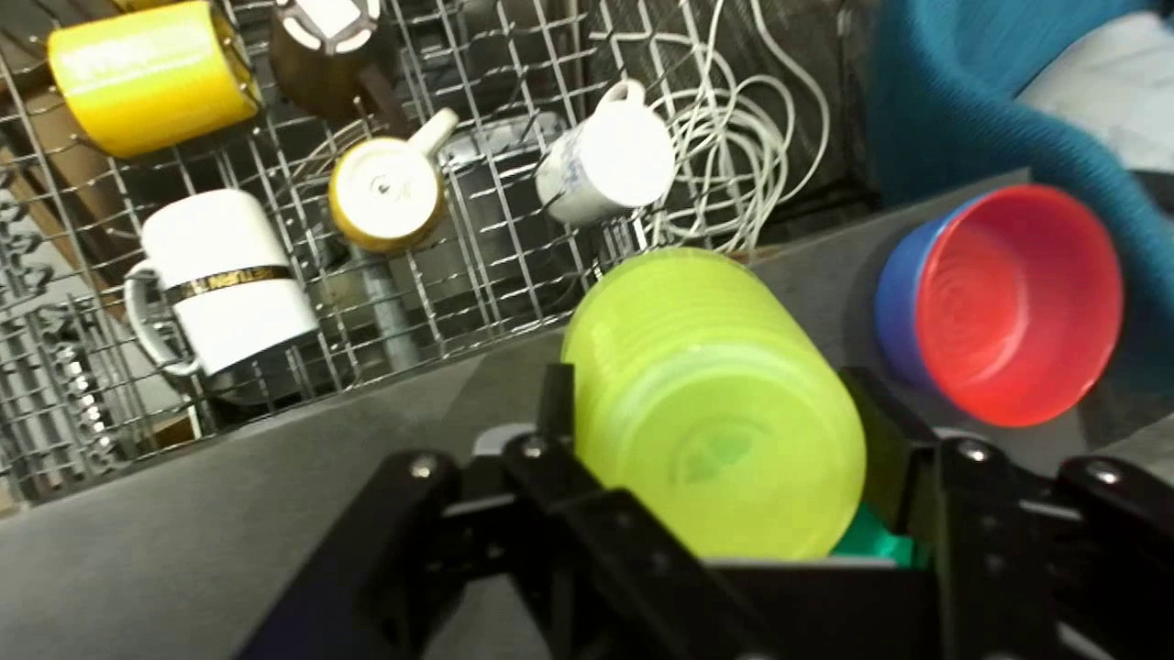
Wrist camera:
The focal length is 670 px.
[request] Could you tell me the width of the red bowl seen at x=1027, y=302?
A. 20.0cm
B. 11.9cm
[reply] B
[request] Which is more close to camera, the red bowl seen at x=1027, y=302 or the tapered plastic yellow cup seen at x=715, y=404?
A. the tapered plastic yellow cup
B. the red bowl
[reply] A
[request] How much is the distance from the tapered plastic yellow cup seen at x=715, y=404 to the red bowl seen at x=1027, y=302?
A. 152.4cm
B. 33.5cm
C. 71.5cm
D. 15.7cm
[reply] B
